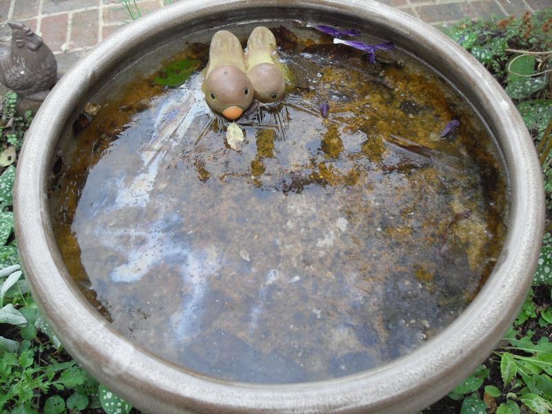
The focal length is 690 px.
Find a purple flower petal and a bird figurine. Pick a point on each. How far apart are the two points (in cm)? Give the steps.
Purple flower petal: at (366, 47), depth: about 67.3 cm
Bird figurine: at (227, 77), depth: about 62.1 cm
Difference across the image: about 13.7 cm
Depth difference = 67.3 - 62.1 = 5.2 cm
Distance = sqrt(difference across the image^2 + depth difference^2) = sqrt(13.7^2 + 5.2^2) = 14.7 cm
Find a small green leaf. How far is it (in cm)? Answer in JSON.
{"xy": [176, 72], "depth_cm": 68.1}
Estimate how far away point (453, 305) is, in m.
0.546
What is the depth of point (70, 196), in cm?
59.2
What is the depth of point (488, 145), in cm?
61.2
